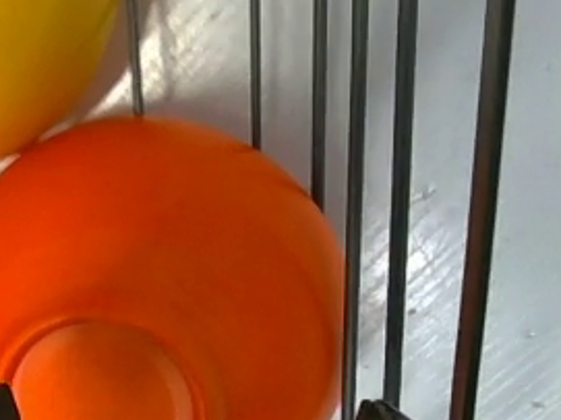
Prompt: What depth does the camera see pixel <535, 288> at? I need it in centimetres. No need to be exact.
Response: 25 centimetres

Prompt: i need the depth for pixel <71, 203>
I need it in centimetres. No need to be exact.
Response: 18 centimetres

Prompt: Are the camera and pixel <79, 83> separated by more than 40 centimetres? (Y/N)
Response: N

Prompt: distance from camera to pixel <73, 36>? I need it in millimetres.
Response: 185 millimetres

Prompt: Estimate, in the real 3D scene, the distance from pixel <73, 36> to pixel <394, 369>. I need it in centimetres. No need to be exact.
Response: 14 centimetres

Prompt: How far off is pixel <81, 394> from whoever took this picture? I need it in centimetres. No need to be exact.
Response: 17 centimetres

